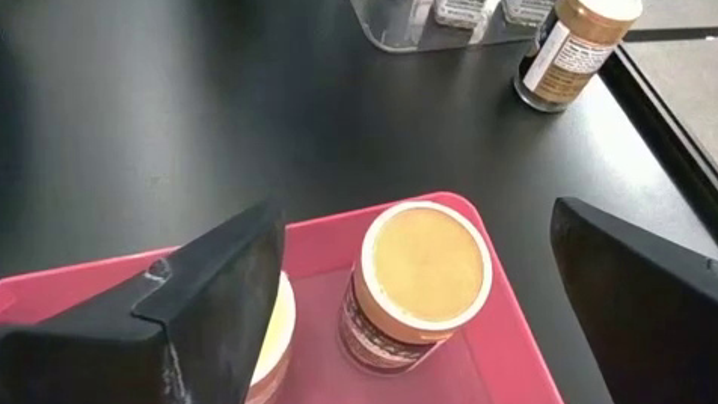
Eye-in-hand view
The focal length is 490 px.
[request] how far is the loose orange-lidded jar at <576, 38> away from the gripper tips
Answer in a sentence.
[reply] Right now, the loose orange-lidded jar at <576, 38> is 0.311 m from the gripper tips.
